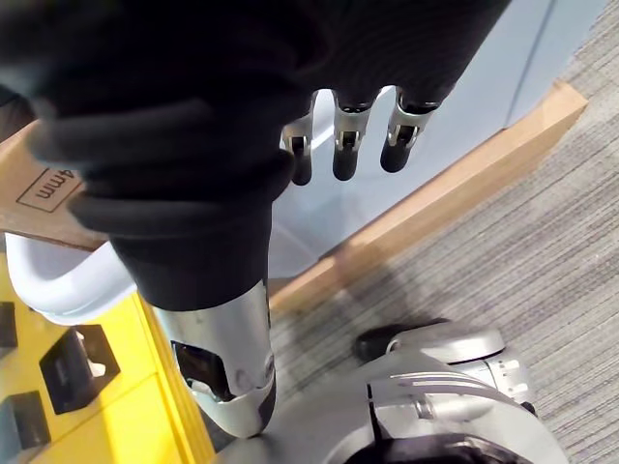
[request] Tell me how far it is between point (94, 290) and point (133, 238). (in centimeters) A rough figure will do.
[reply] 13
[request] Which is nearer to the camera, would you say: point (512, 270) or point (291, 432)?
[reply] point (291, 432)
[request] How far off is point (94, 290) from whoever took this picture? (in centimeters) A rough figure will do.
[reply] 16
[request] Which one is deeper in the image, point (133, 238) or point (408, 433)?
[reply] point (408, 433)
